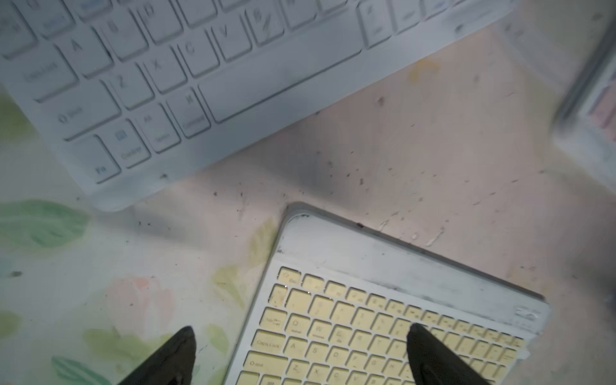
[request] If you stretched a string from point (479, 185) straight to point (281, 268), how long would it be, in cm?
[reply] 14.2
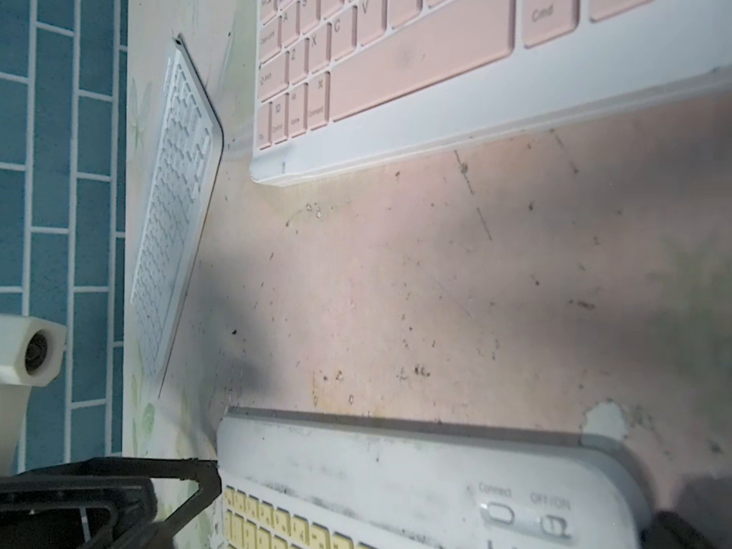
[request] If you stretched a string from point (268, 87) straight to point (374, 180), how long would it be, in cm?
[reply] 8.4
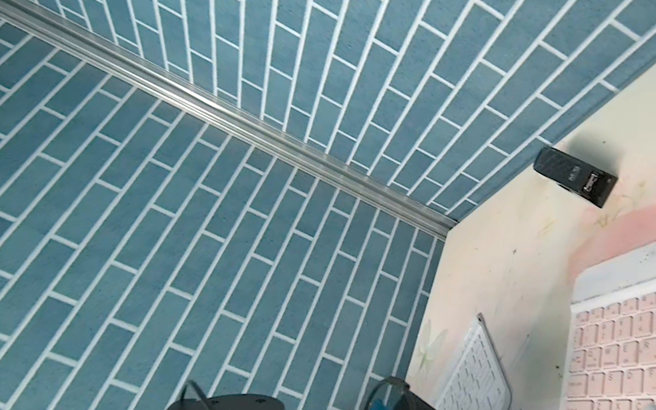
[request] If you stretched a string from point (287, 97) straight to point (209, 341), how long would it be, in cm?
[reply] 35.5
